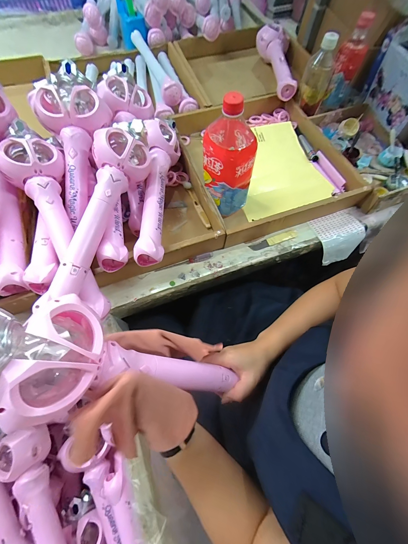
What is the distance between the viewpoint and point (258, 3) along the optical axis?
87.3 cm

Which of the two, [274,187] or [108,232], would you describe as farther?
[274,187]

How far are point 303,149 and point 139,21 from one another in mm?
616

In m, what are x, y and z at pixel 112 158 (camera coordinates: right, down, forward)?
(-0.151, -0.186, 0.374)

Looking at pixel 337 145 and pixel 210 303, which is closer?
pixel 210 303

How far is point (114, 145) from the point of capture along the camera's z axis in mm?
388

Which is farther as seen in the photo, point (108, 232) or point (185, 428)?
point (108, 232)

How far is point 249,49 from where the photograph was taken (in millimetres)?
785

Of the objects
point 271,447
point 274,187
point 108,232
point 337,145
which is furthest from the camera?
point 337,145

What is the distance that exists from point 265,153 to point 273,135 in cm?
7.2

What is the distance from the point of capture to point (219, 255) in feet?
1.564

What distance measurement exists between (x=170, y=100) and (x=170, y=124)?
0.437 ft

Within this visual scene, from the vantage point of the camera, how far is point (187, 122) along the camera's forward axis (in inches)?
23.30

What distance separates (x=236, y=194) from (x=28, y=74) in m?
0.749

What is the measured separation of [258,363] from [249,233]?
0.814ft

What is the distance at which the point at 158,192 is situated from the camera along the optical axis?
0.433m

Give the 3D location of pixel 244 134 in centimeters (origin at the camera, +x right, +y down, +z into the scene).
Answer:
(7.2, -24.6, 40.8)

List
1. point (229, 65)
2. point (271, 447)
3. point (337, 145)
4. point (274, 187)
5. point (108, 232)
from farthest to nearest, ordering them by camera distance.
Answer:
point (229, 65) → point (337, 145) → point (274, 187) → point (108, 232) → point (271, 447)

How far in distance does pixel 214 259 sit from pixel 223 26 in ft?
3.007

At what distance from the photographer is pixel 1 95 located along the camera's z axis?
14.64 inches

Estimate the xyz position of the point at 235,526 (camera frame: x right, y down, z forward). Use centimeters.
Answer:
(3.6, 29.4, 26.2)

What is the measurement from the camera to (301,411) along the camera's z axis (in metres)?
0.248

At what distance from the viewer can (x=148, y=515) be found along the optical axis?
294 millimetres
